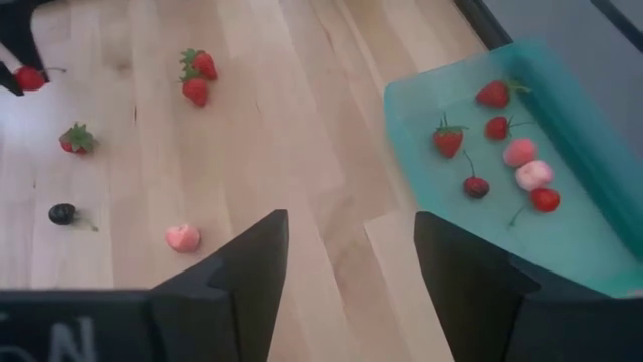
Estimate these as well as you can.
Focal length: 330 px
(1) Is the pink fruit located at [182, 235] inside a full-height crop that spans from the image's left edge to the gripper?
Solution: yes
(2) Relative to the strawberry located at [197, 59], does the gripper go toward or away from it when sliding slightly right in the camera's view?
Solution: away from
